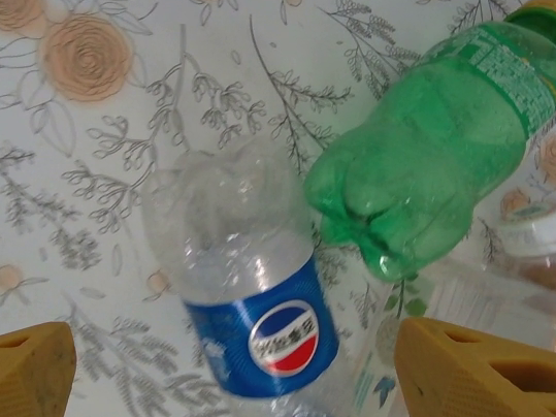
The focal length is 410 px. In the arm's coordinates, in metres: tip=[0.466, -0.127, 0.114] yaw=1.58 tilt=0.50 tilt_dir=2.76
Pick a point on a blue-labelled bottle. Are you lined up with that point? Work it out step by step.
Blue-labelled bottle: pixel (247, 291)
Where the gripper would land: (207, 295)
Offset right in the image ≈ 0.012 m
Offset up in the image ≈ 0.002 m
Image right, in the arm's axes = (cos(yaw), sin(yaw)) = (cos(1.58), sin(1.58)) = (-0.009, 1.000)
Image up, in the arm's axes = (-sin(yaw), cos(yaw)) = (-1.000, -0.009)
Move = offset right × image right + offset up × image up = 0.012 × (-0.009, 1.000) + 0.002 × (-1.000, -0.009) = (-0.002, 0.012) m
Target = tip + move = (0.466, -0.127) + (-0.002, 0.012) = (0.464, -0.115) m
Length of the move = √((-0.002)² + 0.012²) = 0.012 m
Lined up (within 0.02 m)? 0.012 < 0.02, so yes
